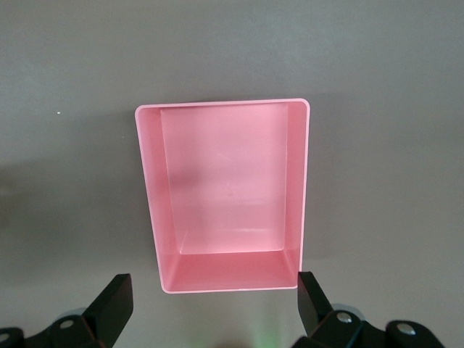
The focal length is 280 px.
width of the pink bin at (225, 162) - 24.4 cm
